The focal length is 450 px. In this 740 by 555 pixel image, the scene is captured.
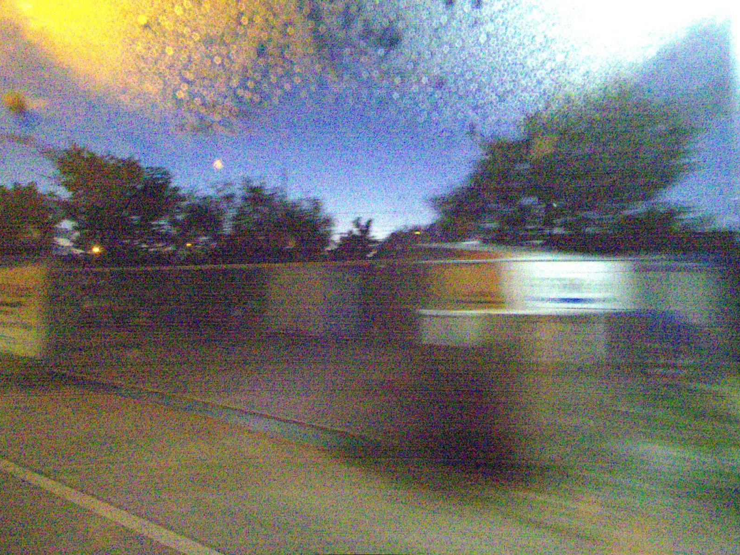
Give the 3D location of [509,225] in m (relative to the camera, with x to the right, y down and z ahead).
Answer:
(4.92, -1.78, 16.13)

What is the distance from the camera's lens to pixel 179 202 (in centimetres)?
2797

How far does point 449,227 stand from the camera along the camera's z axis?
17743 mm

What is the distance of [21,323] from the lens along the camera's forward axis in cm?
847

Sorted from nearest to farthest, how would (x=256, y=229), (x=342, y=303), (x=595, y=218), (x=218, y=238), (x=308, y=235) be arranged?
1. (x=595, y=218)
2. (x=342, y=303)
3. (x=308, y=235)
4. (x=256, y=229)
5. (x=218, y=238)

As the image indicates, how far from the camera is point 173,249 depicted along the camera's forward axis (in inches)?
1054

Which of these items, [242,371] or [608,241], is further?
[608,241]

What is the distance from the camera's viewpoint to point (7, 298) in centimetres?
899

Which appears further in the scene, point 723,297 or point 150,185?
point 150,185

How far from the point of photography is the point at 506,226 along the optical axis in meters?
16.3

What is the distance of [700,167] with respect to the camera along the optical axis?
42.2 ft

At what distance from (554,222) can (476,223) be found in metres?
3.03

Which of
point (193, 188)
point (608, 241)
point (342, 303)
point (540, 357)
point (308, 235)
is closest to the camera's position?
point (540, 357)

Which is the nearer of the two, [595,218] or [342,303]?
[595,218]

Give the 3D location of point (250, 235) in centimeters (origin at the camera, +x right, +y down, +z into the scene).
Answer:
(-606, -205, 2302)

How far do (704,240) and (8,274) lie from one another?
17486mm

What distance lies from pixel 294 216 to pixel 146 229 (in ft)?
43.7

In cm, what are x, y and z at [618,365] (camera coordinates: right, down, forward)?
(228, 78, 421)

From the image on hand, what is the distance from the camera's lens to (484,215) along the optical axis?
18.5 metres

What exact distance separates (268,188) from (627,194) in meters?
16.3

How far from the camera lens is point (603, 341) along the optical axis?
161 inches

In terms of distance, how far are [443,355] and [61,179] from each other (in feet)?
98.5

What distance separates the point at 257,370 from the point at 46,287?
4.00m
